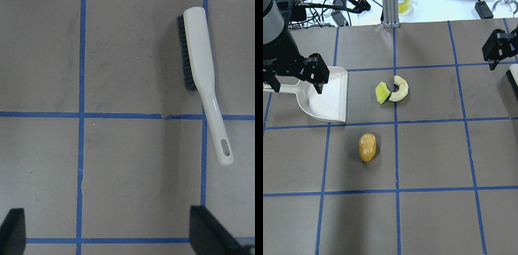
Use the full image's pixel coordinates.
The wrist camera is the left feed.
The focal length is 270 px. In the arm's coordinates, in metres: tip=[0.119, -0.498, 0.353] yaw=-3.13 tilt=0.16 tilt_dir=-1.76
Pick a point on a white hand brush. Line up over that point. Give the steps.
White hand brush: at (204, 74)
Going straight down, the gripper lands at: (87, 157)
Gap right in the image ≈ 0.202 m
Gap up in the image ≈ 0.141 m
Image right, in the arm's axes = (cos(yaw), sin(yaw)) = (cos(-3.13), sin(-3.13)) = (-1.000, -0.012)
Image up, in the arm's axes = (-sin(yaw), cos(yaw)) = (0.012, -1.000)
Move = gap right × image right + gap up × image up = 0.202 × (-1.000, -0.012) + 0.141 × (0.012, -1.000) = (-0.200, -0.143) m
Target = tip + move = (0.119, -0.498) + (-0.200, -0.143) = (-0.081, -0.641) m
Length of the move = √((-0.200)² + (-0.143)²) = 0.246 m
Lined up to begin with (within 0.02 m)? 0.246 ≥ 0.02, so no
